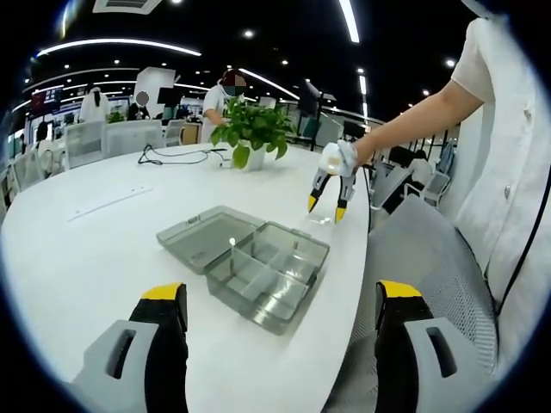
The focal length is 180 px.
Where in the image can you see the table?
[95,249]

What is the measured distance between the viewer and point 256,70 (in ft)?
13.305

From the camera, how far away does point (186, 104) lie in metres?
4.222

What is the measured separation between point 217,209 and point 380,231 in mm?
378

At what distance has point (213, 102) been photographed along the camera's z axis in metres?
1.260

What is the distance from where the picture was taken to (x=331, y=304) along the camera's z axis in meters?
0.227

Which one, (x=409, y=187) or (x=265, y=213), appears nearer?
(x=265, y=213)

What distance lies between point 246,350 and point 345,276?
0.676 ft

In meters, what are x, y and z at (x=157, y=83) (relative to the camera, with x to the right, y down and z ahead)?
(-3.396, -3.419, 3.303)

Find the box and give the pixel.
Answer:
[263,271]

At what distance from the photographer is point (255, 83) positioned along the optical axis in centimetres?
463.9

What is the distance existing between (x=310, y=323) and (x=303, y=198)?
1.386 ft

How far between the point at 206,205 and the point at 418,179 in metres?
2.671

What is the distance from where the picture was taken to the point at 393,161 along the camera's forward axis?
3166 millimetres

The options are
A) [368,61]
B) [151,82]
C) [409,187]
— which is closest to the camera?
[409,187]

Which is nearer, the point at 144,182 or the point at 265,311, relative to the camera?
the point at 265,311

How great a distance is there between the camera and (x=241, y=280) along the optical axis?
0.241 m

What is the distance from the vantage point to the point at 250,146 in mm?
682

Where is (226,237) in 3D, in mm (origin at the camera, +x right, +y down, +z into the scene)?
(-87, 52, 291)
